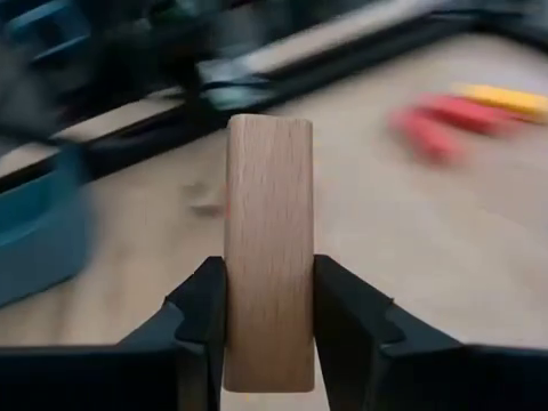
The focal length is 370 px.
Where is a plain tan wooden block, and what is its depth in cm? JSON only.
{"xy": [270, 220], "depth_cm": 9.8}
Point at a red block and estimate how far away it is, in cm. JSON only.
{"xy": [457, 112], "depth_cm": 35.1}
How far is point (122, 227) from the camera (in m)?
0.402
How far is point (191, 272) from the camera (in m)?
0.331
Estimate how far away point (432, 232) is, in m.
0.284
